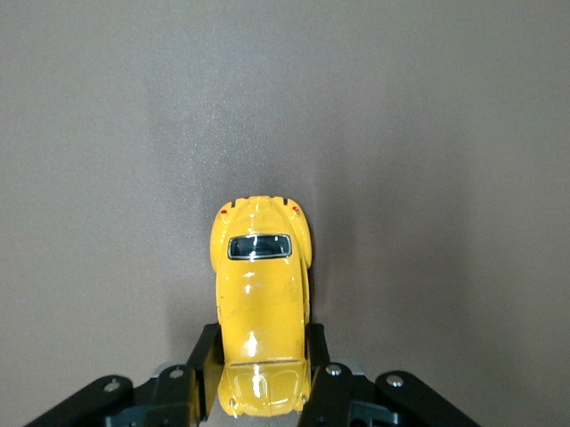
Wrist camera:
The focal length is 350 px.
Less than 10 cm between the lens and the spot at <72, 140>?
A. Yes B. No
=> B
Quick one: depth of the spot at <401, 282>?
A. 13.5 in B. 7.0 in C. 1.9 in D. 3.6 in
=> B
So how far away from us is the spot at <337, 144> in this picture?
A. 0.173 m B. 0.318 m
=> A
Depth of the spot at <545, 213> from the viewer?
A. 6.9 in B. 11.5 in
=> A
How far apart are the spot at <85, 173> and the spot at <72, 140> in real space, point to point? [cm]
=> 1.7 cm
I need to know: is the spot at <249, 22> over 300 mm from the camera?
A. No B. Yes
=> A
